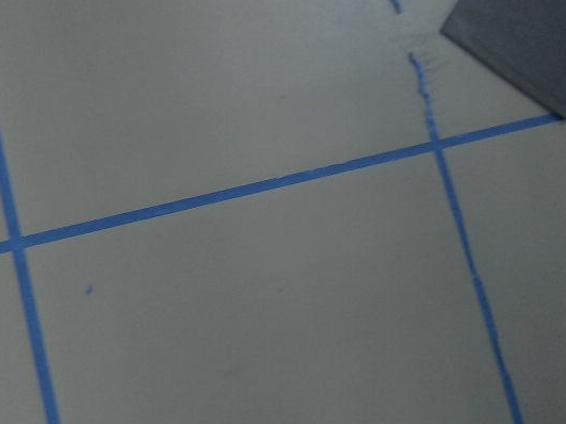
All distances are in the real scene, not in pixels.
what is distance between pixel (x=222, y=395) and pixel (x=498, y=351)
27.4 centimeters.
Work out how far pixel (x=222, y=395) is from the camera's viewpoint.
43.0 centimeters.
How much distance separates the camera from pixel (x=329, y=116)?
49.4 centimeters.
Depth estimate for pixel (x=168, y=233), please.
44.4 centimeters.
Length of the straight line joining pixel (x=329, y=116) and pixel (x=186, y=243)?
18.8 centimeters.
